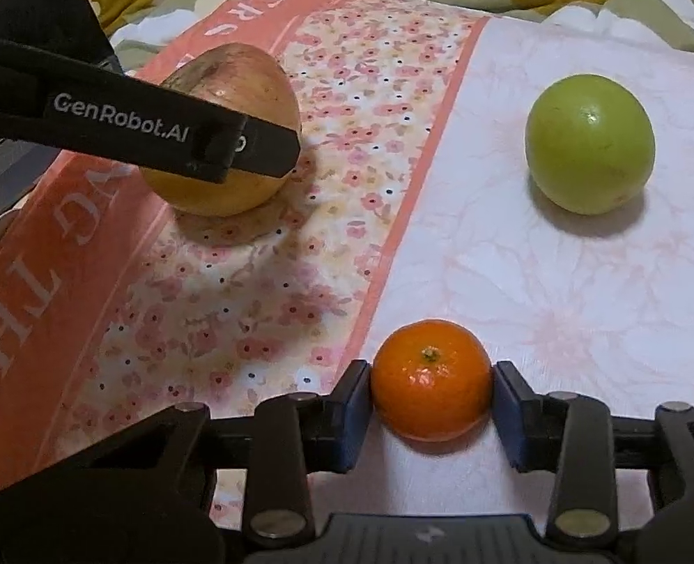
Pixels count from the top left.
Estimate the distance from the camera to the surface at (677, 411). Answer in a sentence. Measured from the camera, the surface at (677, 411) is 8 centimeters away.
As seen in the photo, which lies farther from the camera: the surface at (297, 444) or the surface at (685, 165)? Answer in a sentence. When the surface at (297, 444) and the surface at (685, 165) are compared by camera distance, the farther is the surface at (685, 165).
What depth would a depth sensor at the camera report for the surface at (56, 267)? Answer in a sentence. The z-distance from the camera to the surface at (56, 267) is 23 centimeters.
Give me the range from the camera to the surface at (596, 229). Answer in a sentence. Measured from the camera, the surface at (596, 229) is 19 centimeters away.
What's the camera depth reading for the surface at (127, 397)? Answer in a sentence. Relative to the camera, the surface at (127, 397) sits at a depth of 19 centimeters.
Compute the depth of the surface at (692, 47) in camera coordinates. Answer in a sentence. Along the camera's viewing axis, the surface at (692, 47) is 48 centimeters out.
